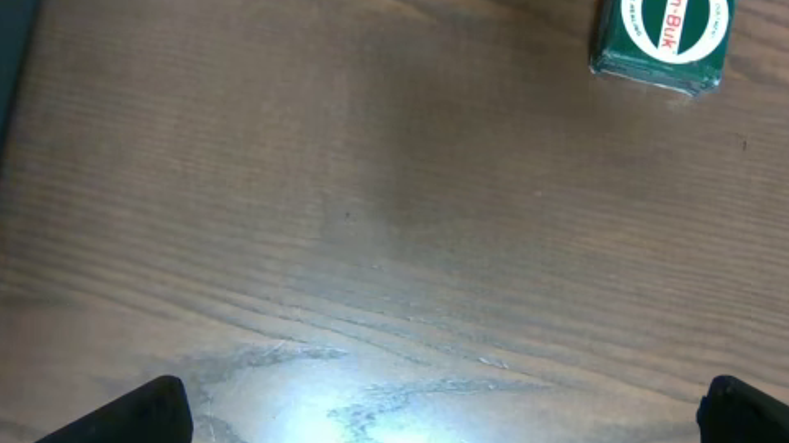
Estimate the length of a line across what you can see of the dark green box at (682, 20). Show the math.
Actual size ≈ 6.4 cm
Edges: (606, 2), (729, 31)
Size in the image = √((729 - 606)² + (31 - 2)²) = 126 px
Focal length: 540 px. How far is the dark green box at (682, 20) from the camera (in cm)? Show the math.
Depth = focal length · actual size / size in the image = 540 · 6.4 / 126 = 27.4 cm
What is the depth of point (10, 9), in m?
0.259
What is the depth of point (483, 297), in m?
0.280
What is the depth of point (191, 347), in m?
0.274
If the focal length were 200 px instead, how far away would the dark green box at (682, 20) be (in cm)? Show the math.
Depth = focal length · actual size / size in the image = 200 · 6.4 / 126 = 10.2 cm
